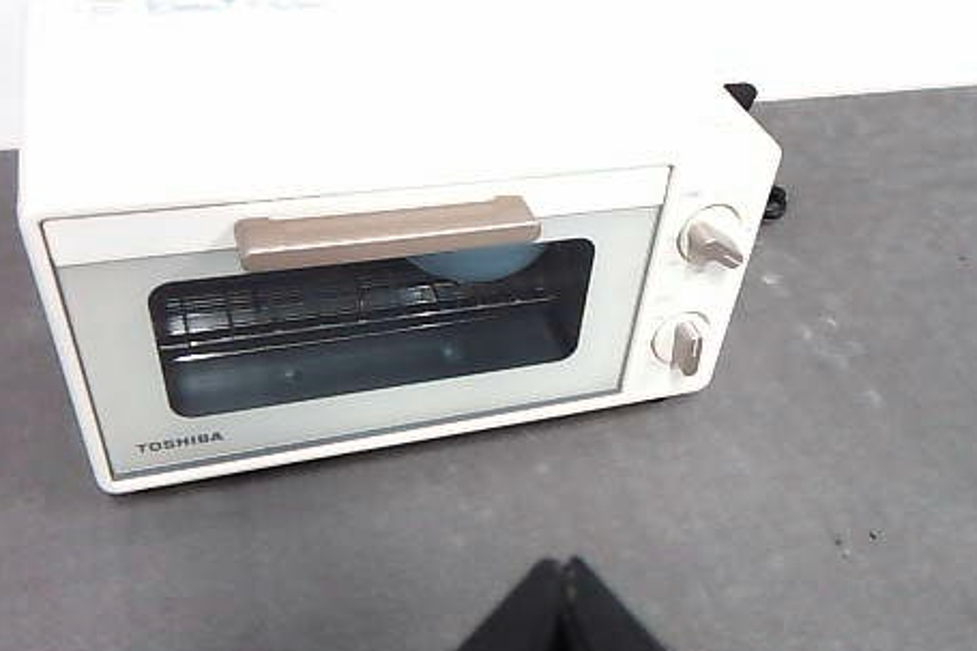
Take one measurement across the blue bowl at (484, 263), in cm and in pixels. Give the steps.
True span ≈ 5.9 cm
Edge pixels: (425, 272), (538, 257)
Apparent span = sqrt((538 - 425)^2 + (272 - 257)^2) = 114 px
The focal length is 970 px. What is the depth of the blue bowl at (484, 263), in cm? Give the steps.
Depth = focal length * true span / apparent span = 970 * 5.9 / 114 = 50.2 cm
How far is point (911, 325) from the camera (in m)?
0.744
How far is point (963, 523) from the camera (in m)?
0.607
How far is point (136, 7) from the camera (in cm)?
53.0
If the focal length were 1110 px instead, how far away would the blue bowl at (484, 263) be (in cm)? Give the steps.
Depth = focal length * true span / apparent span = 1110 * 5.9 / 114 = 57.4 cm
